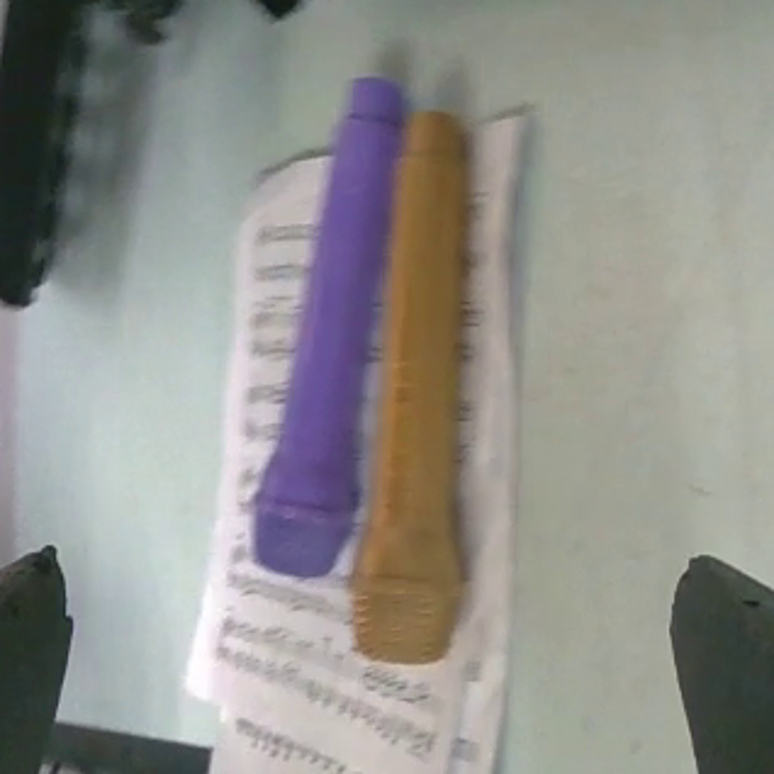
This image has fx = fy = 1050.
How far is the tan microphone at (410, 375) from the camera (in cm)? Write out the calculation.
True size ~ 23.2 cm
Edge pixels: (405, 663), (415, 115)
Size in the image = sqrt((415 - 405)**2 + (663 - 115)**2) = 548 px
Depth = focal length * true size / size in the image = 1050 * 23.2 / 548 = 44.5 cm
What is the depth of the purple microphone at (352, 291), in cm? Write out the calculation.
True size ~ 23.1 cm
Edge pixels: (291, 572), (398, 85)
Size in the image = sqrt((398 - 291)**2 + (572 - 85)**2) = 499 px
Depth = focal length * true size / size in the image = 1050 * 23.1 / 499 = 48.6 cm
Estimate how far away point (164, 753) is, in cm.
64.6
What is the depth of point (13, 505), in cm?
94.4
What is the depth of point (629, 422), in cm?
38.6
